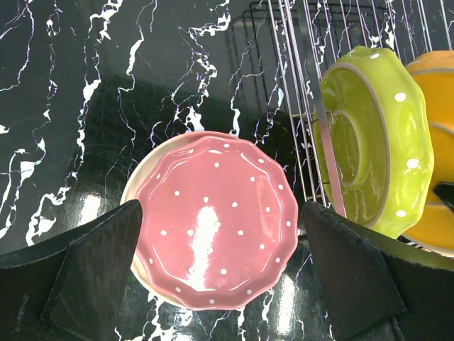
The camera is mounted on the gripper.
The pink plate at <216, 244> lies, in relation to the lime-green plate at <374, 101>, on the left side of it in the image.
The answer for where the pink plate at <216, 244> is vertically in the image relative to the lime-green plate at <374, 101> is down.
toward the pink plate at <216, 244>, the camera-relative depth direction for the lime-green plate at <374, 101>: farther
